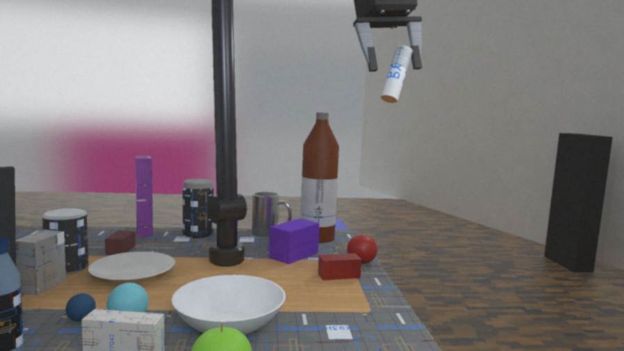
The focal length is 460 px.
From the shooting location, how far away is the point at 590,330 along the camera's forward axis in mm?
2389

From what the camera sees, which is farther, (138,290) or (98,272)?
(98,272)

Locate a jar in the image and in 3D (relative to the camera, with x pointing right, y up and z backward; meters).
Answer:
[196, 208], at (-0.273, -0.078, -1.081)

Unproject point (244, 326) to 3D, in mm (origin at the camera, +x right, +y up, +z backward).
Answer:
(-89, -201, -607)

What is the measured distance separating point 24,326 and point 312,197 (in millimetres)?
620

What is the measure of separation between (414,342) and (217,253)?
430 mm

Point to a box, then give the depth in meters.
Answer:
[144, 196], 1.077 meters

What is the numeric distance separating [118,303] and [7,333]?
0.132 metres

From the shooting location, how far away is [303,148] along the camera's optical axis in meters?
1.092

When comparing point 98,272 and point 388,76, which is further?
point 98,272

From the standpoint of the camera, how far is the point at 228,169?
35.56 inches

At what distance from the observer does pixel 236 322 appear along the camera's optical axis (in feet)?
1.957

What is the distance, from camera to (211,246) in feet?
3.052

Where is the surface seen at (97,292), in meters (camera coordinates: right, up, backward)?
(-0.364, -0.197, -0.772)

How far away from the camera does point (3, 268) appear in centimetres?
54.8

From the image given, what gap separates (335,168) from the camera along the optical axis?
1.089 metres

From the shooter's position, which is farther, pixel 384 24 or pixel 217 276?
pixel 217 276

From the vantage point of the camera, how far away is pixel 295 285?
834mm

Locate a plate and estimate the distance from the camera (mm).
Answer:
(131, 267), 882 mm

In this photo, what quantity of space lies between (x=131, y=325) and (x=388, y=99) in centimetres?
39.9
